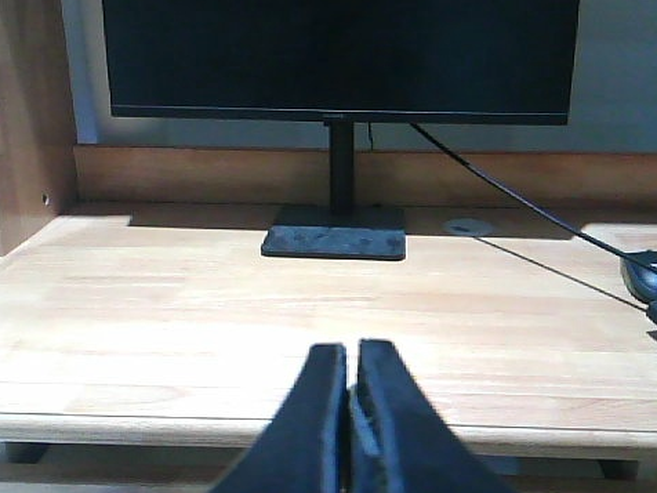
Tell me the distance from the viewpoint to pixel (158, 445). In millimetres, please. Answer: 526
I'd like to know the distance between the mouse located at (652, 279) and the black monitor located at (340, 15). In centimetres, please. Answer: 43.6
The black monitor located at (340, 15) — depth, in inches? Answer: 29.9
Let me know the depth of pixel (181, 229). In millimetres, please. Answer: 898
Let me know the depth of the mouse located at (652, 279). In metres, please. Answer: 0.693
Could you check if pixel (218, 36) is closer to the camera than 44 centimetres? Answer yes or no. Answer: No
